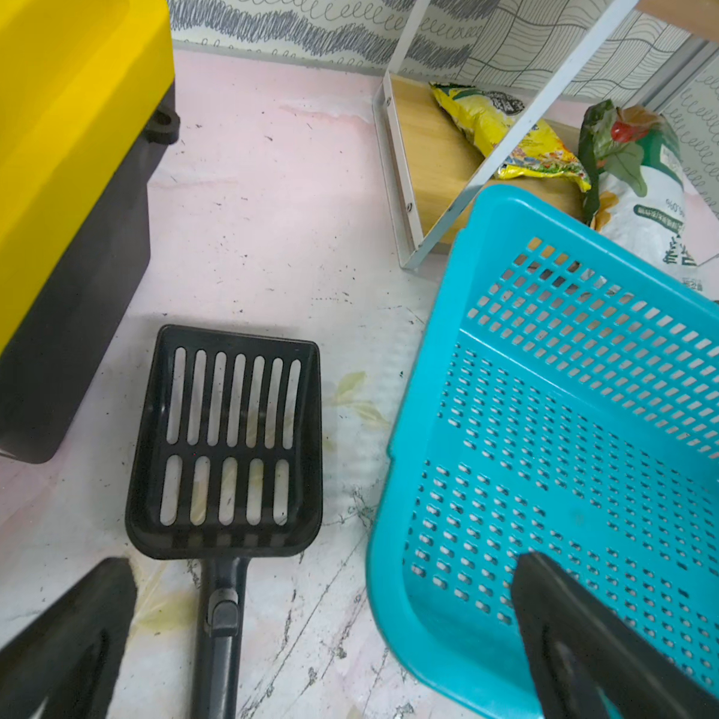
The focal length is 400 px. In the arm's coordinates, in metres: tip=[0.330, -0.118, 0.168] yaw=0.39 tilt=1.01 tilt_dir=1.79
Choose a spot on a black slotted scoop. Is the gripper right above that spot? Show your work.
Black slotted scoop: pixel (225, 492)
Going straight down, the gripper lands at: (254, 590)
Gap right in the image ≈ -0.021 m
Gap up in the image ≈ 0.048 m
Image right, in the arm's axes = (cos(yaw), sin(yaw)) = (cos(0.39), sin(0.39)) = (0.925, 0.380)
Image up, in the arm's axes = (-sin(yaw), cos(yaw)) = (-0.380, 0.925)
Move = gap right · image right + gap up · image up = -0.021 · (0.925, 0.380) + 0.048 · (-0.380, 0.925) = (-0.038, 0.036) m
New position = tip + move = (0.330, -0.118) + (-0.038, 0.036) = (0.292, -0.082) m
Distance to move = √((-0.038)² + 0.036²) = 0.052 m
Lined up (within 0.02 m)? 0.052 ≥ 0.02, so no
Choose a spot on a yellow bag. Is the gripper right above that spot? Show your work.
Yellow bag: pixel (485, 113)
Going straight down, the gripper lands at: (254, 590)
Gap right in the image ≈ 0.167 m
Gap up in the image ≈ 0.350 m
Image right, in the arm's axes = (cos(yaw), sin(yaw)) = (cos(0.39), sin(0.39)) = (0.925, 0.380)
Image up, in the arm's axes = (-sin(yaw), cos(yaw)) = (-0.380, 0.925)
Move = gap right · image right + gap up · image up = 0.167 · (0.925, 0.380) + 0.350 · (-0.380, 0.925) = (0.021, 0.387) m
New position = tip + move = (0.330, -0.118) + (0.021, 0.387) = (0.351, 0.269) m
Distance to move = √(0.021² + 0.387²) = 0.388 m
Lined up (within 0.02 m)? 0.388 ≥ 0.02, so no
